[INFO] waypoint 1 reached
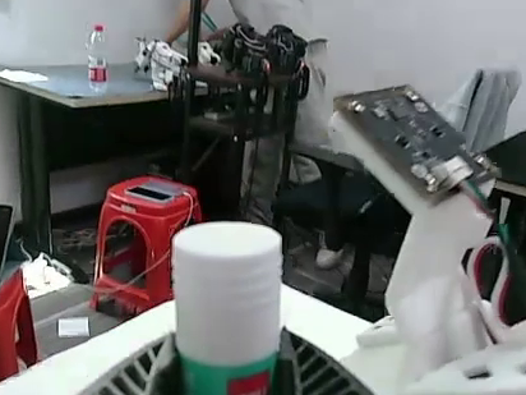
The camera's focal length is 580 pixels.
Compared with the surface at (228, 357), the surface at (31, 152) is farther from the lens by 2.31 m.
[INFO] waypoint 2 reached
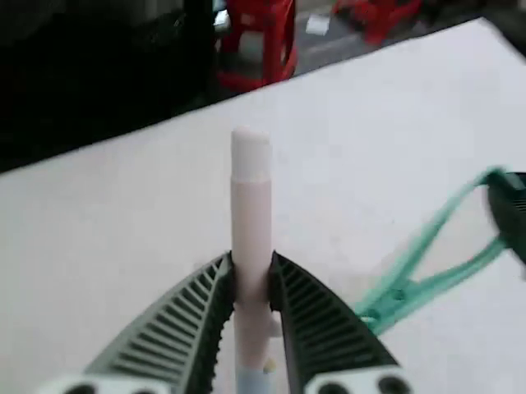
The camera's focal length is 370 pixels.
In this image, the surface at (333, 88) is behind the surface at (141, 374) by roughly 0.50 m.
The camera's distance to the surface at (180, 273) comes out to 0.41 m.
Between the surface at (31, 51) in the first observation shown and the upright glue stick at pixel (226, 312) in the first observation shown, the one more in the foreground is the upright glue stick at pixel (226, 312) in the first observation shown.
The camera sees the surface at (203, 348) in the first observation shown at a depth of 0.11 m.
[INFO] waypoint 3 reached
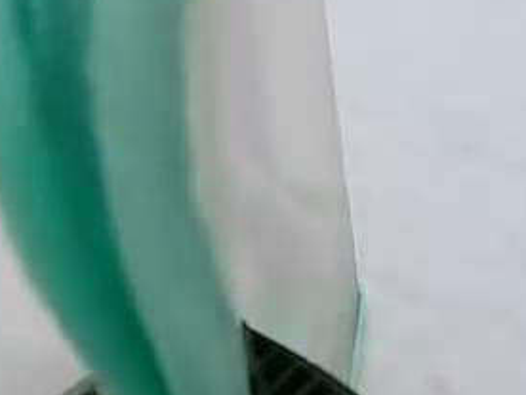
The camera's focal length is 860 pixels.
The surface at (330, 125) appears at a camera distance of 0.31 m.
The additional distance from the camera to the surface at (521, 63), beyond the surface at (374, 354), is 0.06 m.
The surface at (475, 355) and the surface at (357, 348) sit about 0.03 m from each other.
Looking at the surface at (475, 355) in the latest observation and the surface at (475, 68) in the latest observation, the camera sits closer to the surface at (475, 355) in the latest observation.
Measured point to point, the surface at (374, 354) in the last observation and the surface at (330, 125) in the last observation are 0.09 m apart.
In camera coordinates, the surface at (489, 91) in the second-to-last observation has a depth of 0.59 m.
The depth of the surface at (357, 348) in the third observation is 0.26 m.
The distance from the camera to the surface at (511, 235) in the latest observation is 0.28 m.
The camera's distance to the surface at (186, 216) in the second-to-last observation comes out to 0.45 m.
